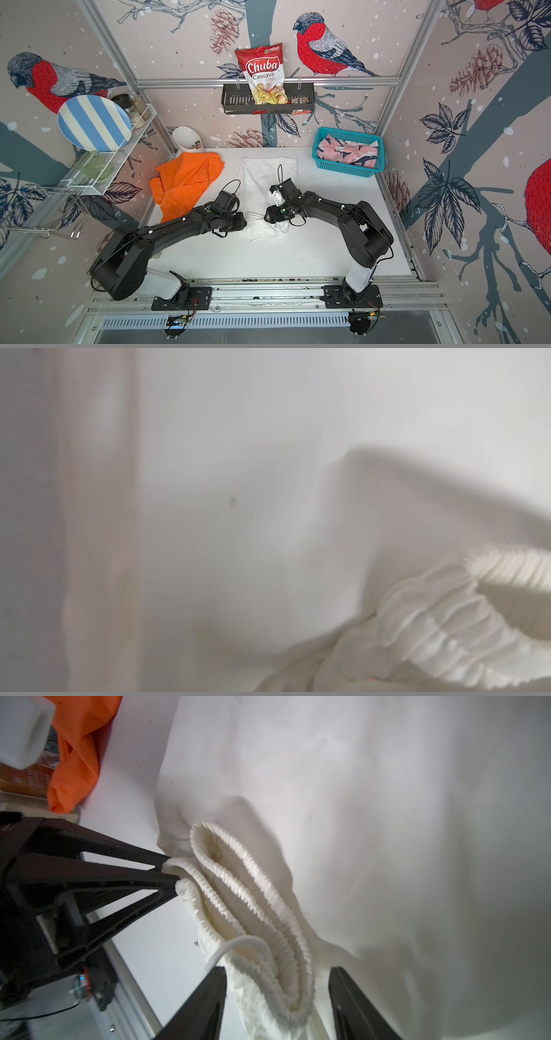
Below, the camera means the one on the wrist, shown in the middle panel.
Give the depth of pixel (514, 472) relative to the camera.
I'd estimate 11 cm.
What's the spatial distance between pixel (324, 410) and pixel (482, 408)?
Looks like 4 cm.
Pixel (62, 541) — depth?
About 11 cm from the camera.
